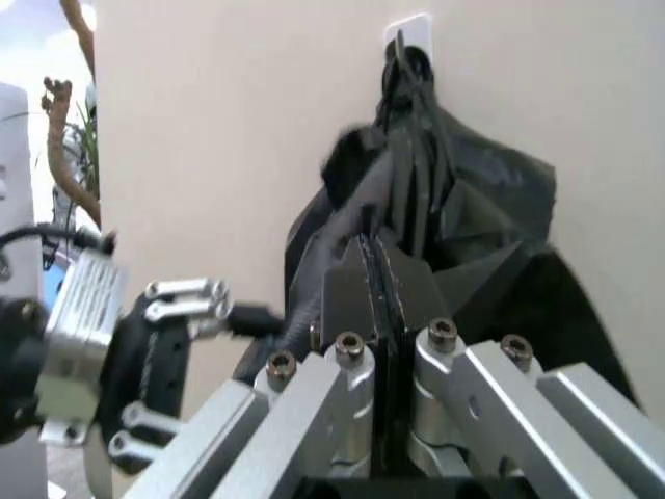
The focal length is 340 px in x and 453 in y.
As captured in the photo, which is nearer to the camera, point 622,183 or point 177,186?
point 622,183

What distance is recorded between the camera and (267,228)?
0.43 metres

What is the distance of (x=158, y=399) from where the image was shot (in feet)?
0.66

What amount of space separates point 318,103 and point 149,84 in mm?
312

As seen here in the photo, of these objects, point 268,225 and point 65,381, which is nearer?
point 65,381

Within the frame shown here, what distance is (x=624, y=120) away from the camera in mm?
266

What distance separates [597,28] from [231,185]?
1.333ft

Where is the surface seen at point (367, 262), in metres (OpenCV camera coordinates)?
(0.015, 0.003, 0.126)

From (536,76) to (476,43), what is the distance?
0.192ft

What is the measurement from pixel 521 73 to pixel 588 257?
13.3 cm

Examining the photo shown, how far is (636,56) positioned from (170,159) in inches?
21.45

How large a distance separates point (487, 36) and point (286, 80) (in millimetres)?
226

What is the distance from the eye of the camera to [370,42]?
0.36 metres

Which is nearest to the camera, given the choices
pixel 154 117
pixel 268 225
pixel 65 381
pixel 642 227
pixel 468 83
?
pixel 65 381

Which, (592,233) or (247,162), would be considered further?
(247,162)

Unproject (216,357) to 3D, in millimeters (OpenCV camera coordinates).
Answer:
(-161, 114, 485)

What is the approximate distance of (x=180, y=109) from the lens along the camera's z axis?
501 mm

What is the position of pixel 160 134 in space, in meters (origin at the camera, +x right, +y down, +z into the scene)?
(-0.262, -0.137, 0.522)

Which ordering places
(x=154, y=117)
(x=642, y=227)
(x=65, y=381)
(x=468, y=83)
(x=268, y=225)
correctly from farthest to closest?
(x=154, y=117) > (x=268, y=225) > (x=468, y=83) > (x=642, y=227) > (x=65, y=381)

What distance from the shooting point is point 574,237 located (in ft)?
0.93

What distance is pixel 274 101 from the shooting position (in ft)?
1.39

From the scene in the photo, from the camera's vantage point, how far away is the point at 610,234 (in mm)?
271

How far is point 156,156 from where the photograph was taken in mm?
528
